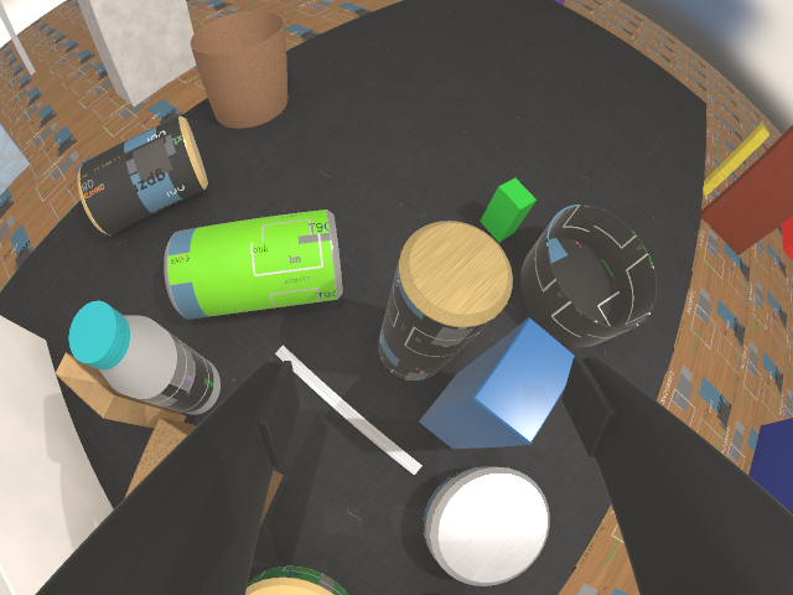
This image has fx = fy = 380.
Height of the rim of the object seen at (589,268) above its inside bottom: 5.1 centimeters
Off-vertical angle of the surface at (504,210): 0°
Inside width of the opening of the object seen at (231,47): 9.3 centimeters
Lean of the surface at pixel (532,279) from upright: 3°
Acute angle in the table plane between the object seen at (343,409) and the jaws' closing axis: 40°
